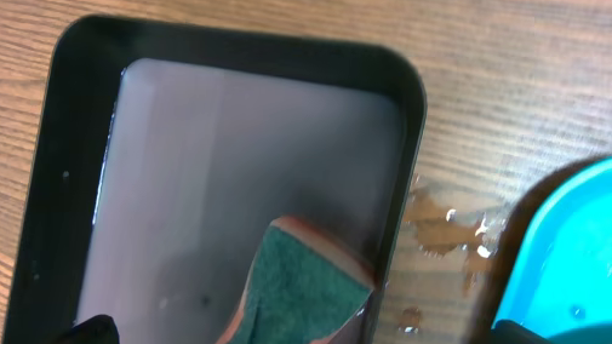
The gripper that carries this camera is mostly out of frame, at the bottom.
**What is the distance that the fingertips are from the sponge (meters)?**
About 0.074 m straight-line.

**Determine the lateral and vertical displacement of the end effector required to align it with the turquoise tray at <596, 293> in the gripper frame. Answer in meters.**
Move 0.124 m right and 0.035 m down.

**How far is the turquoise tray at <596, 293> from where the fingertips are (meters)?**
I'd put it at 0.141 m.

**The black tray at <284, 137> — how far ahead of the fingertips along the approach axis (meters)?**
Roughly 0.127 m.

